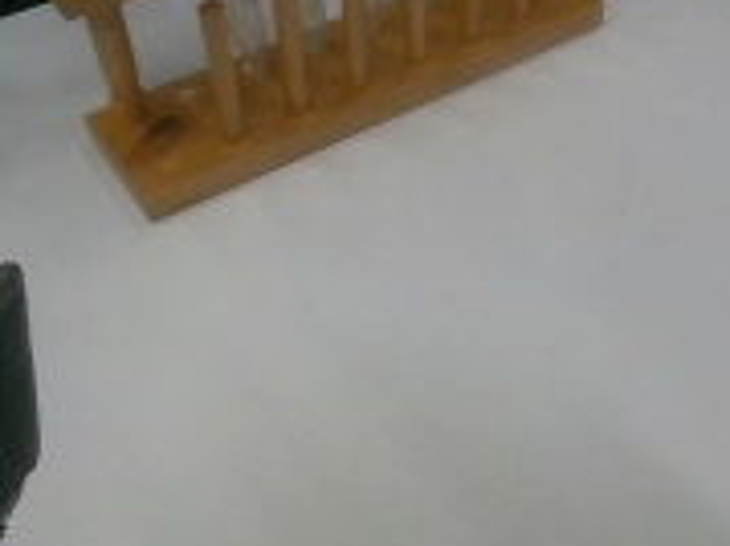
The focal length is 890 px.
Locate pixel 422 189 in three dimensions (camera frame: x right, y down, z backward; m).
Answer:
(0.023, -0.034, -0.355)

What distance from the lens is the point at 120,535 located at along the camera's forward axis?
10.07 inches

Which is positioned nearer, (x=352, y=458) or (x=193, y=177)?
(x=352, y=458)

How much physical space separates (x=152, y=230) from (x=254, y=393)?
0.095 meters

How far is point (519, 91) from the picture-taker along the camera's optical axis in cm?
39.7

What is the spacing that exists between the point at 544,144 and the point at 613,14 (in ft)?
0.380

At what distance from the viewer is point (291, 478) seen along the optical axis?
0.266m

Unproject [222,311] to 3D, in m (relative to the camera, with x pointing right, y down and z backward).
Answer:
(-0.050, 0.014, -0.316)

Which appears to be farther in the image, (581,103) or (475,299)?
(581,103)

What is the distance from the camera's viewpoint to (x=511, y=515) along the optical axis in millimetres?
252

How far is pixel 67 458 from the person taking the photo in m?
0.275

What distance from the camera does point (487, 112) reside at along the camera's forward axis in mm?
389

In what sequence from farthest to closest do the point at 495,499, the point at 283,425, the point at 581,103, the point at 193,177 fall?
1. the point at 581,103
2. the point at 193,177
3. the point at 283,425
4. the point at 495,499

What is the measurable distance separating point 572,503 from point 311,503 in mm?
75

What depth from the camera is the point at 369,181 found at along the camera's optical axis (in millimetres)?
360

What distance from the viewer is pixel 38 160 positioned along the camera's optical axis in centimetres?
38.5

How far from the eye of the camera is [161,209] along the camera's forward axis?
34.8cm

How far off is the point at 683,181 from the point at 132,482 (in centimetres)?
23.3

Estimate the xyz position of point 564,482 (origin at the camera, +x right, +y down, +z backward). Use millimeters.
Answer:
(58, 61, -258)

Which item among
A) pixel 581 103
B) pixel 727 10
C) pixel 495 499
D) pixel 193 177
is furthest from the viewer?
pixel 727 10

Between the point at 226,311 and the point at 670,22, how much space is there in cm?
26.8

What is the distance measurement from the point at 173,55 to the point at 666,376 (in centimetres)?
28.6

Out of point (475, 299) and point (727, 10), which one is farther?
point (727, 10)
